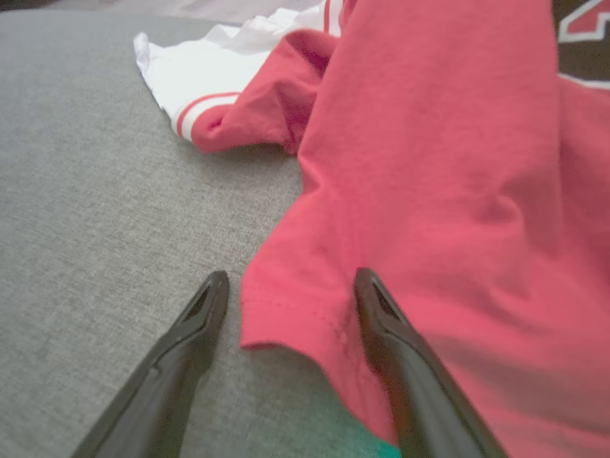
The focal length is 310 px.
Is the red hem at x=292, y=318 at less than 11 cm from the camera? (Y/N)
Answer:
Y
How far is pixel x=179, y=58 from where the picture was taken? Roughly is fine.
Answer:
21 cm
Report the depth value at pixel x=253, y=67. Roughly is fine.
Answer:
20 cm
